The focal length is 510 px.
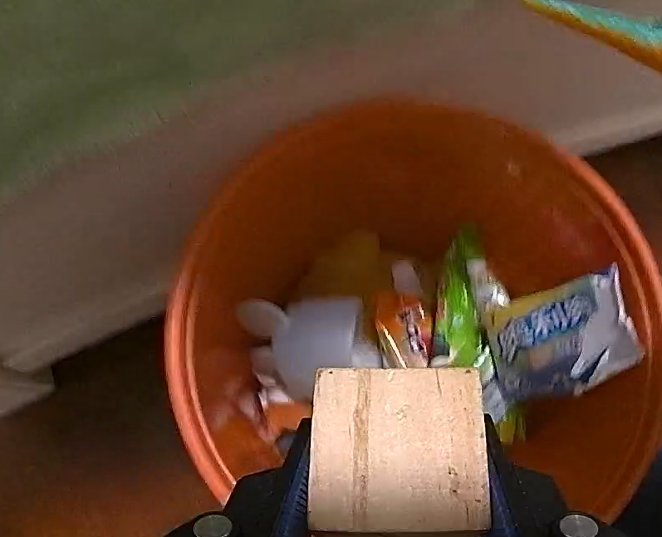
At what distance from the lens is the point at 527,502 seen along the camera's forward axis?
75 millimetres

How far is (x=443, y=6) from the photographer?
120 millimetres

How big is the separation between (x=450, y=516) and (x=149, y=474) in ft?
1.347

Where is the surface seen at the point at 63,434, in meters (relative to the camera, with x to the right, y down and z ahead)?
(-0.260, 0.149, 0.421)

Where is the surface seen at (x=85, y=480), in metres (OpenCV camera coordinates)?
(-0.237, 0.190, 0.411)

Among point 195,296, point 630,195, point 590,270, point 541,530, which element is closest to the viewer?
point 541,530

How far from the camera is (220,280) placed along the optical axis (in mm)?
210

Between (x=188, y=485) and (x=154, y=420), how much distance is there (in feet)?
0.218

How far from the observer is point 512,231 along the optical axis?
24.8 centimetres

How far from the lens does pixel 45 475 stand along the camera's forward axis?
1.342 ft

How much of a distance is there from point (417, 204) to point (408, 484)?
0.614 ft

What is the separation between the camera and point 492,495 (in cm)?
8.0

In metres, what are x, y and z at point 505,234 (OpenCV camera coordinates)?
(0.089, -0.018, 0.252)

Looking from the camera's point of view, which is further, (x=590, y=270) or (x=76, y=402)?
(x=76, y=402)

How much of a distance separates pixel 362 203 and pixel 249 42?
14.8cm

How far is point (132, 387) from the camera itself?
1.434 feet

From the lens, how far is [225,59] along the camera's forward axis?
0.362ft

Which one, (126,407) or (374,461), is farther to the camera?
(126,407)

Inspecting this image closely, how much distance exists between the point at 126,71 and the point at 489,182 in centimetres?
17.0

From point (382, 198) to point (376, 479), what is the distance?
181mm

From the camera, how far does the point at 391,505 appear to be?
0.266 feet

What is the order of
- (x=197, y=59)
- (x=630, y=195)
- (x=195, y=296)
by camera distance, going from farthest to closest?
(x=630, y=195) > (x=195, y=296) > (x=197, y=59)
